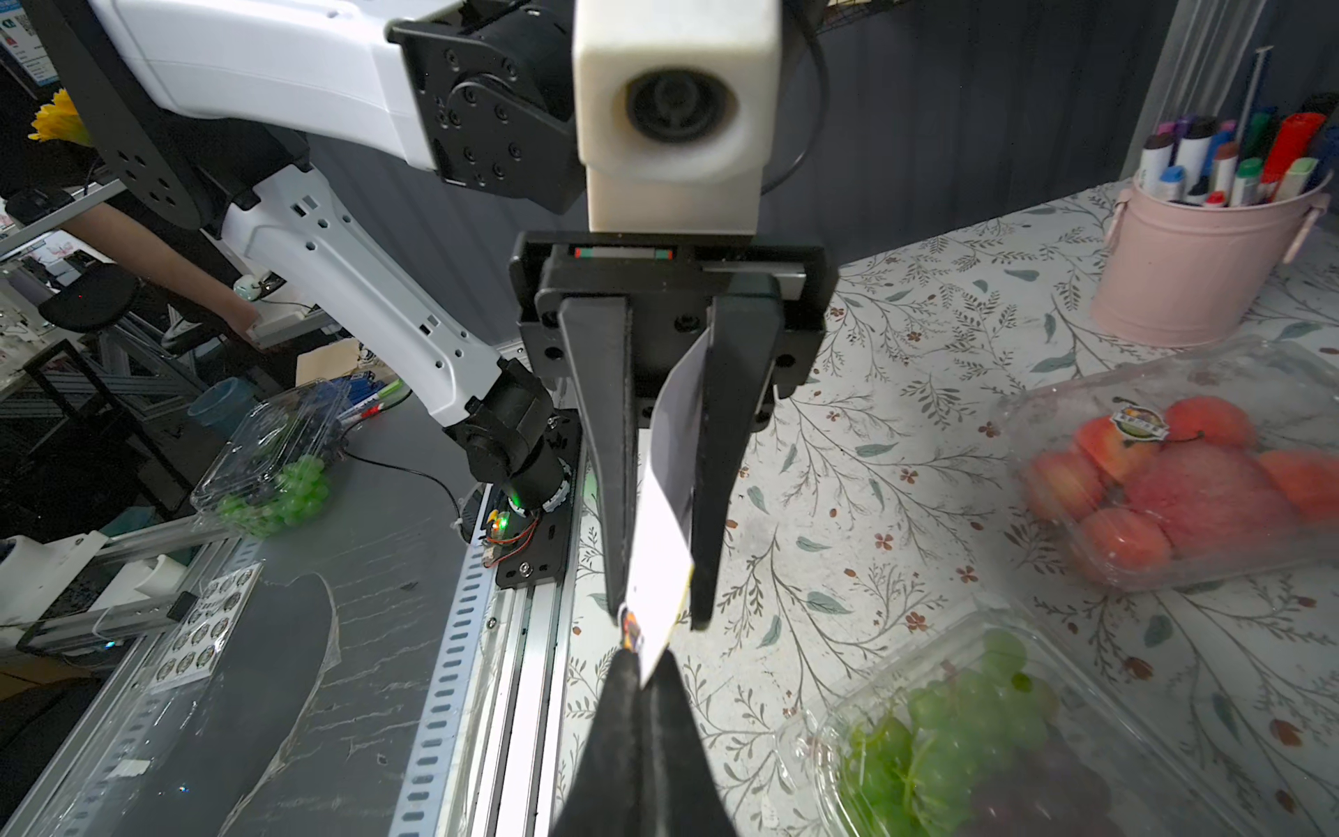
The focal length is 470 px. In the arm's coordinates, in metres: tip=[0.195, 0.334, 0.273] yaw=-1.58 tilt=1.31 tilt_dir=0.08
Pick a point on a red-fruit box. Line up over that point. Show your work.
Red-fruit box: pixel (1174, 460)
Going straight down, the gripper lands at: (652, 678)
Offset right in the image ≈ 0.266 m
Offset up in the image ≈ 0.154 m
Image right, in the arm's axes = (cos(yaw), sin(yaw)) = (cos(-1.58), sin(-1.58)) = (-0.009, -1.000)
Image up, in the arm's axes = (-sin(yaw), cos(yaw)) = (1.000, -0.009)
Move = offset right × image right + offset up × image up = 0.266 × (-0.009, -1.000) + 0.154 × (1.000, -0.009) = (0.152, -0.267) m
Goal = tip + move = (0.195, 0.334) + (0.152, -0.267) = (0.347, 0.067) m
Distance to move = √(0.152² + (-0.267)²) = 0.307 m
Lined up already (within 0.02 m)? 0.307 ≥ 0.02, so no
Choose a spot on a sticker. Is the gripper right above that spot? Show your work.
Sticker: pixel (1141, 425)
Going straight down, the gripper lands at: (652, 678)
Offset right in the image ≈ 0.254 m
Offset up in the image ≈ 0.170 m
Image right, in the arm's axes = (cos(yaw), sin(yaw)) = (cos(-1.58), sin(-1.58)) = (-0.009, -1.000)
Image up, in the arm's axes = (-sin(yaw), cos(yaw)) = (1.000, -0.009)
Move = offset right × image right + offset up × image up = 0.254 × (-0.009, -1.000) + 0.170 × (1.000, -0.009) = (0.168, -0.256) m
Goal = tip + move = (0.195, 0.334) + (0.168, -0.256) = (0.363, 0.078) m
Distance to move = √(0.168² + (-0.256)²) = 0.306 m
Lined up (within 0.02 m)? 0.306 ≥ 0.02, so no
